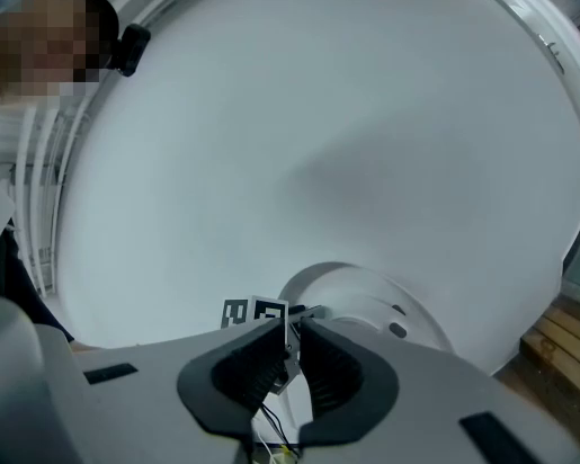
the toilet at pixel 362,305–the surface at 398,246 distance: 17 cm
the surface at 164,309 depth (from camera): 57 cm
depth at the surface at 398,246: 37 cm
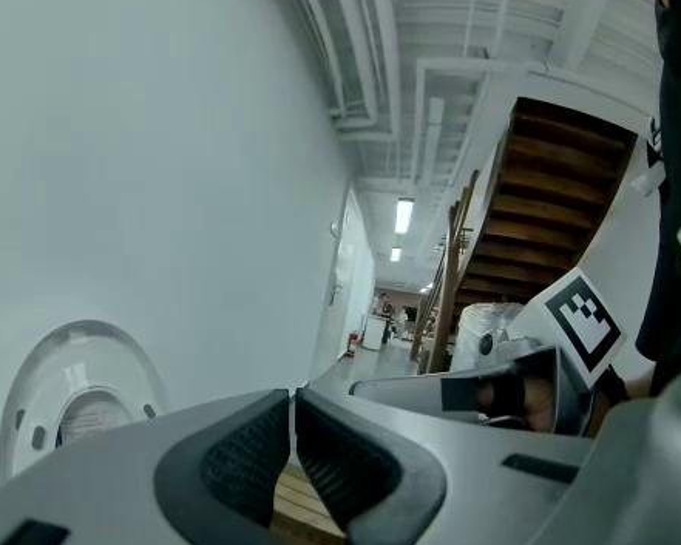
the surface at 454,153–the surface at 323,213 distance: 152 cm
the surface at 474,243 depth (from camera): 231 cm
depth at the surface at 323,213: 170 cm
